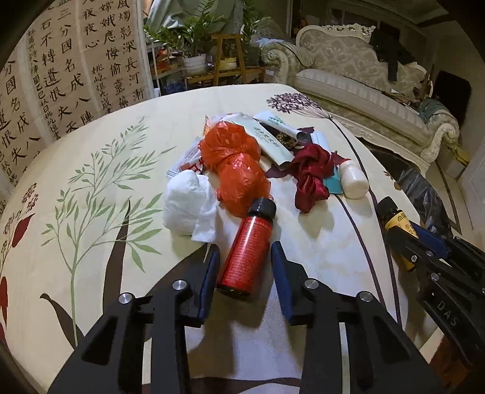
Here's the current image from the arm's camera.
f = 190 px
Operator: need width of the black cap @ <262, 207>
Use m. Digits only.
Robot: 0.018
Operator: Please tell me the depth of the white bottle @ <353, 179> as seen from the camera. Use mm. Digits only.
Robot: 144
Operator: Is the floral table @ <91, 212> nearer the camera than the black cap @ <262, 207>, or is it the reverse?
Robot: black cap
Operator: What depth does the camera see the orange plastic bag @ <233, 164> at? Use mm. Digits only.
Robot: 140
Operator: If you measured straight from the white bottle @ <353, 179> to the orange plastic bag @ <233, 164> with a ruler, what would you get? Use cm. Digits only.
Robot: 10.5
